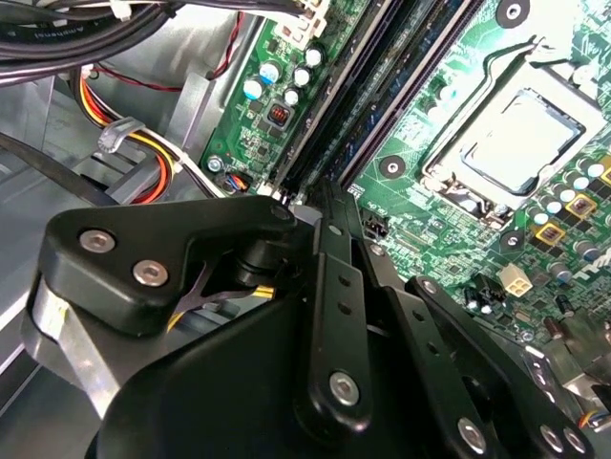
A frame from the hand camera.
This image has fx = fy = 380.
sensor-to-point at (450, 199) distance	7.2 inches
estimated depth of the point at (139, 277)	2.8 inches
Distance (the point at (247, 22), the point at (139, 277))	5.0 inches
